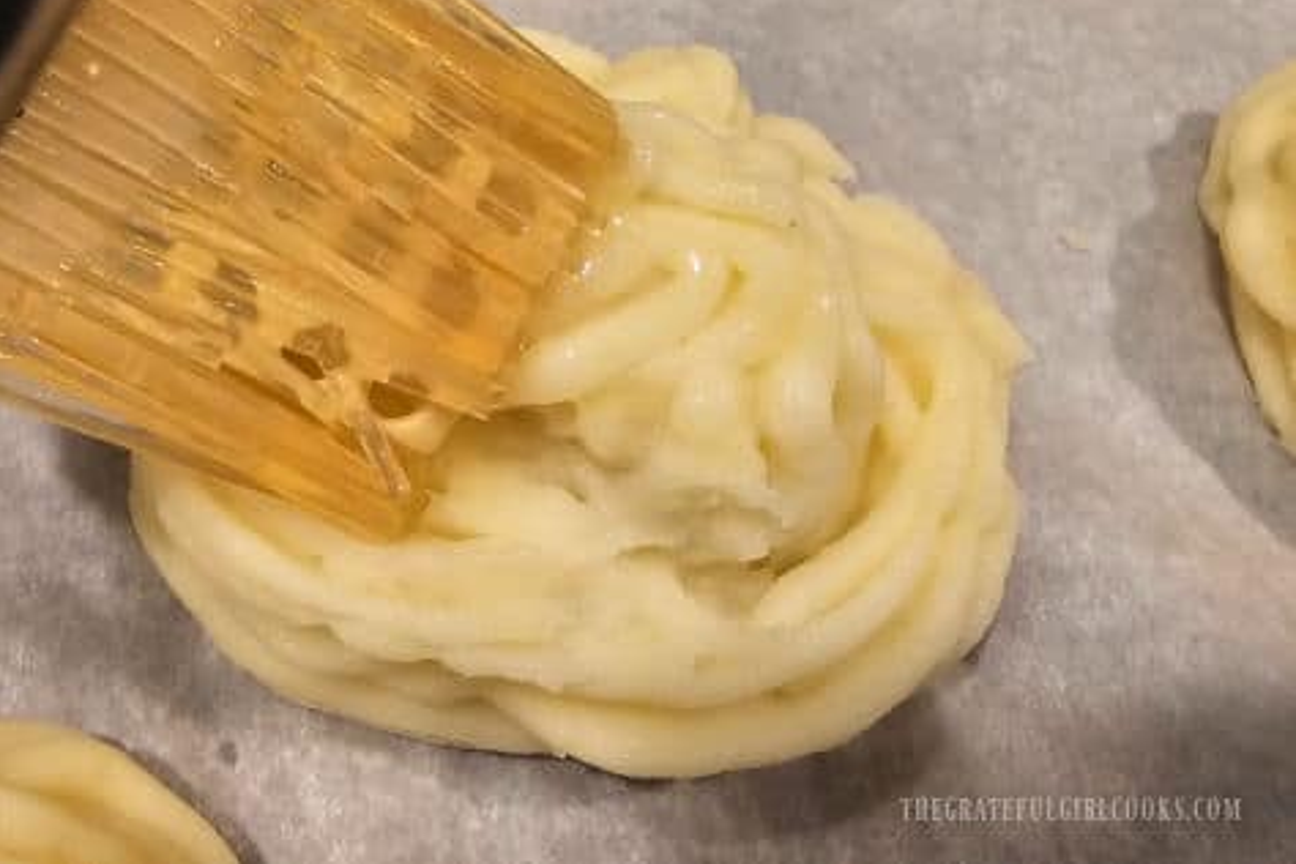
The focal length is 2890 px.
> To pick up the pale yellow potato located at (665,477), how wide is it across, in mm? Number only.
60
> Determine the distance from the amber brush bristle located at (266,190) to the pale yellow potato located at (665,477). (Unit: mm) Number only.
38
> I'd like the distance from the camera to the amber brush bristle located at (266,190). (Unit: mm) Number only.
192
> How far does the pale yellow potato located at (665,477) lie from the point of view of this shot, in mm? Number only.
208
